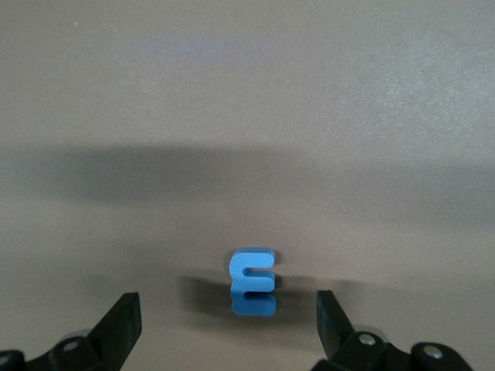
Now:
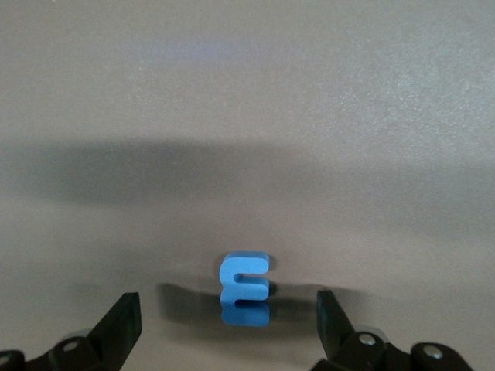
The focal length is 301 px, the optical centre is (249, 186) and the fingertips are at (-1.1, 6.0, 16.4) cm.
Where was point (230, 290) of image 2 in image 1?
[240, 283]
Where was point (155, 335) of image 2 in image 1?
[170, 324]
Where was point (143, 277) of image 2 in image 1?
[157, 271]
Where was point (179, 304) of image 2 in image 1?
[191, 296]
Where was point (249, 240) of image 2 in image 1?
[256, 237]
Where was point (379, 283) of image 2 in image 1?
[376, 274]
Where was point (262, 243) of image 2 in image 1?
[268, 240]
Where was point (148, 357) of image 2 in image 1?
[164, 346]
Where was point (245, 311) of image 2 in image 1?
[253, 302]
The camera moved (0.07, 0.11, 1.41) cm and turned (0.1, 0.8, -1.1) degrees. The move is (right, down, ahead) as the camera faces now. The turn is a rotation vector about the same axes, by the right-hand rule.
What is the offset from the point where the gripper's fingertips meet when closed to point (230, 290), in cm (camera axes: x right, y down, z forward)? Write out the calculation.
Match in image 1: (240, 283)
Lens distortion: small
Without the rotation = (240, 283) rotated by (-0.1, -0.8, 1.1) degrees = (234, 283)
Disparity in y = 283 - 290 = -7 px, too small to triangulate
Estimated depth ≈ 14.8 cm
Right of the camera = (x - centre x) · depth / focal length = (230 - 249) · 14.8 / 301 = -0.9 cm
Down from the camera = (y - centre y) · depth / focal length = (290 - 186) · 14.8 / 301 = 5.1 cm
Offset = (right, down, depth) - fingertips = (-0.9, 5.1, 14.8) - (-1.1, 6.0, 16.4) = (0.2, -0.9, -1.6) cm
If I closed now, would that point be between the fingertips? maybe
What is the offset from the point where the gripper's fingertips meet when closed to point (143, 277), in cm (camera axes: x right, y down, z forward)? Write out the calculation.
Match in image 1: (157, 271)
Lens distortion: small
Without the rotation = (157, 271) rotated by (-0.1, -0.8, 1.1) degrees = (151, 270)
Disparity in x = 151 - 143 = 8 px, too small to triangulate
Estimated depth ≈ 16.2 cm
Right of the camera = (x - centre x) · depth / focal length = (143 - 249) · 16.2 / 301 = -5.7 cm
Down from the camera = (y - centre y) · depth / focal length = (277 - 186) · 16.2 / 301 = 4.9 cm
Offset = (right, down, depth) - fingertips = (-5.7, 4.9, 16.2) - (-1.1, 6.0, 16.4) = (-4.6, -1.1, -0.2) cm
If I closed now, would that point be between the fingertips? maybe
